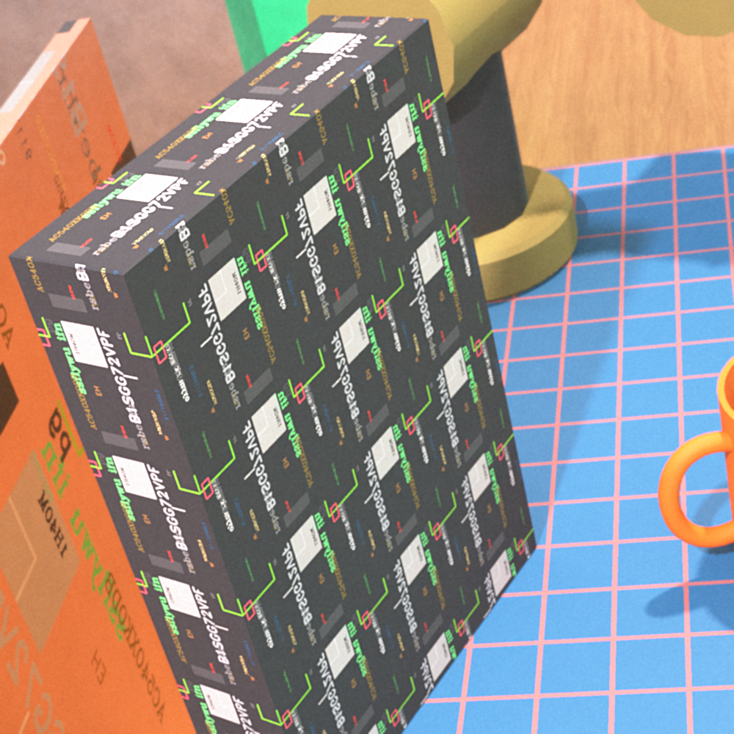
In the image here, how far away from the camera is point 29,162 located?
1.036 metres

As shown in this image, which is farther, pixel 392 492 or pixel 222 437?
pixel 392 492

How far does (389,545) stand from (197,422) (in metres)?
0.154

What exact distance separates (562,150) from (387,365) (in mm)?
1897

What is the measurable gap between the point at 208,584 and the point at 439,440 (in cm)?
15.0

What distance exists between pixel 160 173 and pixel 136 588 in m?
0.603

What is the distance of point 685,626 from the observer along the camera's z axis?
75.2 cm

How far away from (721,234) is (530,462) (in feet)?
0.826

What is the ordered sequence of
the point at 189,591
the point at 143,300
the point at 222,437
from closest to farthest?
1. the point at 143,300
2. the point at 222,437
3. the point at 189,591

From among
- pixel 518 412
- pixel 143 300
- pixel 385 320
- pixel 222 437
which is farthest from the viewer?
pixel 518 412

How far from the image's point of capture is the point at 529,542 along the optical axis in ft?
2.665

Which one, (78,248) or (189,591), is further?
(189,591)

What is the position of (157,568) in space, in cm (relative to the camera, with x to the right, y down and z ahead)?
(-8.4, 8.0, 63.2)

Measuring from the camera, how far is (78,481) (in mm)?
1063

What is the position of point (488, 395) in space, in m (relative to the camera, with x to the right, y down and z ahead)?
(0.058, 0.014, 0.753)

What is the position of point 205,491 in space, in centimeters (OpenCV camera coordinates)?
(-6.0, 4.6, 58.6)

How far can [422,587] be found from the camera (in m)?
0.729

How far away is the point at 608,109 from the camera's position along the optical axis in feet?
8.534

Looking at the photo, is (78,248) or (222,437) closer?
(78,248)

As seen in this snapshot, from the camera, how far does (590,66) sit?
2.755m

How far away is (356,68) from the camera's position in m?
0.633

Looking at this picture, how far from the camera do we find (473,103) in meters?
0.982

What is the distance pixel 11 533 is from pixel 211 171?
0.446 m
